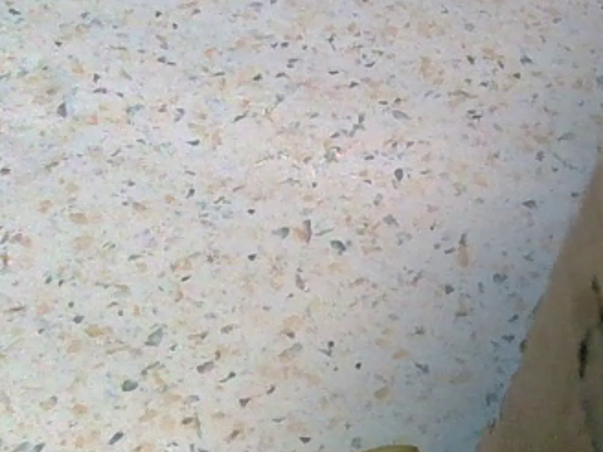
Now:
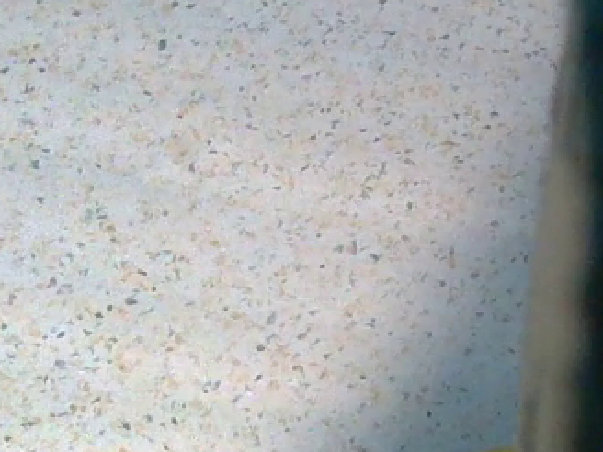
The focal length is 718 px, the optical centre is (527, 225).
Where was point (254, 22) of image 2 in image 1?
out of view
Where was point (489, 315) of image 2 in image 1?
[526, 339]
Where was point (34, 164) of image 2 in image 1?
out of view
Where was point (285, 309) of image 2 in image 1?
[181, 323]
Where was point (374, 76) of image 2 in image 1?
[354, 7]
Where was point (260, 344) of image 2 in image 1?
[128, 379]
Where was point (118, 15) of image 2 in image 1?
out of view
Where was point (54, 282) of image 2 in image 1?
out of view
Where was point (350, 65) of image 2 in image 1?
out of view
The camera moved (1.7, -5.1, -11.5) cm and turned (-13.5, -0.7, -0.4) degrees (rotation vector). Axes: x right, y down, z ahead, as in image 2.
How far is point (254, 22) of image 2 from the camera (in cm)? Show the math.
Same point in image 1: out of view, so can't triangulate
Depth ≈ 31.0 cm
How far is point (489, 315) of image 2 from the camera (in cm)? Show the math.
Same point in image 1: (526, 339)
Lens distortion: small
Without the rotation = (526, 339) rotated by (13.5, 0.7, 0.4) degrees = (535, 169)
Disparity in y = 169 - 315 = -146 px
Pixels from centre = 169 - 225 = -56 px
Depth = (focal length * move down - pixels from centre * move ahead) / disparity = (718 * (-5.1) - (-56) * (-11.5)) / (-146) = (-3661.8 - 644) / (-146) = -4305.8 / (-146) = 29.5 cm
